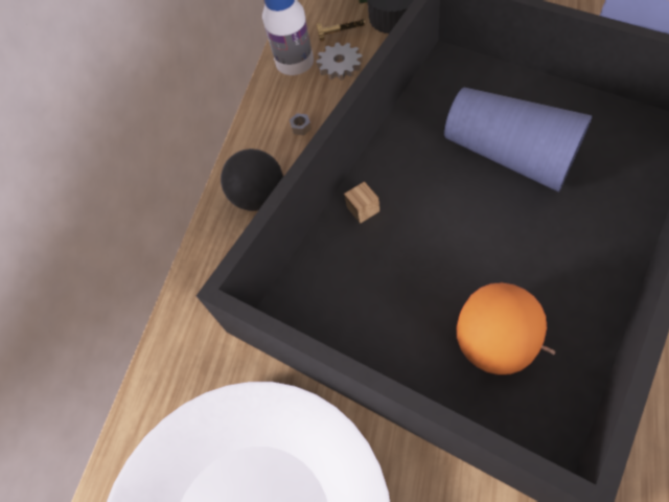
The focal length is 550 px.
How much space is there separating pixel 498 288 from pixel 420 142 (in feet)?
0.661

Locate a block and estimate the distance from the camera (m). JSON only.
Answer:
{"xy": [362, 202], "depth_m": 0.489}

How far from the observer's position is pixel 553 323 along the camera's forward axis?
1.429 ft

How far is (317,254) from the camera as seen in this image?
1.622ft

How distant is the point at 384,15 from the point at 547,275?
33.9 centimetres

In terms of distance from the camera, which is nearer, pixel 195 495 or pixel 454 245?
pixel 195 495

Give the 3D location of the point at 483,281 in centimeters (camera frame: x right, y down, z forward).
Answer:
(12.6, 2.6, 46.1)

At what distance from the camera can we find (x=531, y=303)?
383mm

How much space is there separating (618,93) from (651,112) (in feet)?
0.121

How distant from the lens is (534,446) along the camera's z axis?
394mm

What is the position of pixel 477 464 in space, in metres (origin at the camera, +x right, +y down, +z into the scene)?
(0.100, 0.150, 0.383)

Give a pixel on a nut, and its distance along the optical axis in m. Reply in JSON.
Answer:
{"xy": [298, 120], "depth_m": 0.572}

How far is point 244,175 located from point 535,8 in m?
0.314

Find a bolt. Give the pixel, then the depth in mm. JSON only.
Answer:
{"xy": [338, 28], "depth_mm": 622}

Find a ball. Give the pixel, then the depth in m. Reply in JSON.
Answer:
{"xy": [250, 178], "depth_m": 0.483}

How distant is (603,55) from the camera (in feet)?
1.681

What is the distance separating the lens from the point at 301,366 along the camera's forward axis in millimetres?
422

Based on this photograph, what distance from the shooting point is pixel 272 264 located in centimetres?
46.9

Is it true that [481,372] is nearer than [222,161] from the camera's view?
Yes

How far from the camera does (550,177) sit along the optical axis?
1.508ft

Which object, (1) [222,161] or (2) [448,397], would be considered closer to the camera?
(2) [448,397]
